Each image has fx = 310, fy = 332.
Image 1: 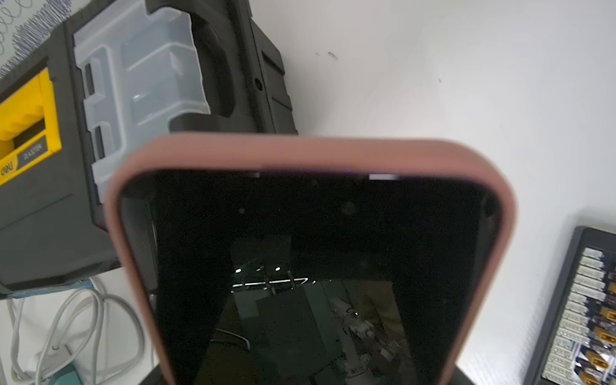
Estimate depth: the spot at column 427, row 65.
31.4 cm.
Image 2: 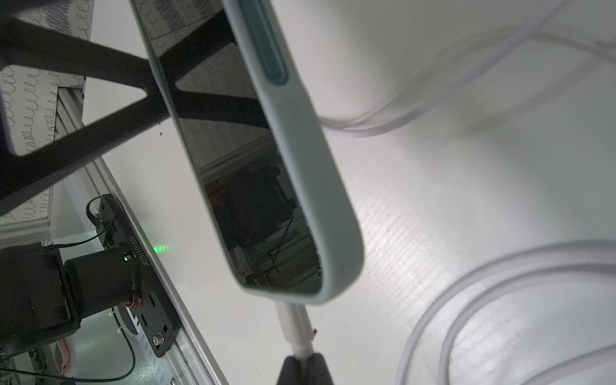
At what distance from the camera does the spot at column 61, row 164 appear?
10.6 cm.
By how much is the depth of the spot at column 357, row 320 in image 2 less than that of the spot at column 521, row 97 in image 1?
8.8 cm.
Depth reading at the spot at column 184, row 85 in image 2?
11.9 cm.
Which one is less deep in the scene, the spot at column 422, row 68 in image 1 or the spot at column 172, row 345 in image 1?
The spot at column 172, row 345 in image 1.
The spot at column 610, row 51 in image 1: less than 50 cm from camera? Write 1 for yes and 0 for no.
1
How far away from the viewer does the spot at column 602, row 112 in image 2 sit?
11.9 cm.
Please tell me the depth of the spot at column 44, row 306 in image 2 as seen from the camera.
29.2 cm.
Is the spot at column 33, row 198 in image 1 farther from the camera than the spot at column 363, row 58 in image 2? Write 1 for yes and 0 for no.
1
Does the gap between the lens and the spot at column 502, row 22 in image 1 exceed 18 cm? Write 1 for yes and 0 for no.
1
